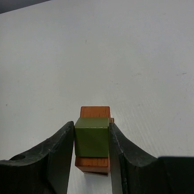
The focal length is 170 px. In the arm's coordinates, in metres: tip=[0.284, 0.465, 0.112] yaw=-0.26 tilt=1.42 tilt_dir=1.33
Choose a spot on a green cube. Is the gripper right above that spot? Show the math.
Green cube: pixel (91, 140)
Spot straight below the gripper: (91, 126)
Offset right in the picture: about 0.001 m
Offset up in the picture: about -0.011 m
Picture right, in the arm's axes = (cos(yaw), sin(yaw)) = (cos(-0.26), sin(-0.26)) = (0.966, -0.257)
Picture up, in the arm's axes = (-sin(yaw), cos(yaw)) = (0.257, 0.966)
Move = offset right * picture right + offset up * picture up = 0.001 * (0.966, -0.257) + (-0.011) * (0.257, 0.966) = (-0.002, -0.011) m
New position = tip + move = (0.284, 0.465) + (-0.002, -0.011) = (0.282, 0.454) m
Length of the move = sqrt((-0.002)^2 + (-0.011)^2) = 0.011 m
Lined up (within 0.02 m)? 0.011 < 0.02, so yes
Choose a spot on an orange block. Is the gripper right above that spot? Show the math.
Orange block: pixel (95, 112)
Spot straight below the gripper: (91, 126)
Offset right in the picture: about 0.001 m
Offset up in the picture: about 0.022 m
Picture right, in the arm's axes = (cos(yaw), sin(yaw)) = (cos(-0.26), sin(-0.26)) = (0.966, -0.257)
Picture up, in the arm's axes = (-sin(yaw), cos(yaw)) = (0.257, 0.966)
Move = offset right * picture right + offset up * picture up = 0.001 * (0.966, -0.257) + 0.022 * (0.257, 0.966) = (0.007, 0.021) m
New position = tip + move = (0.284, 0.465) + (0.007, 0.021) = (0.291, 0.486) m
Length of the move = sqrt(0.007^2 + 0.021^2) = 0.022 m
Lined up (within 0.02 m)? 0.022 >= 0.02, so no
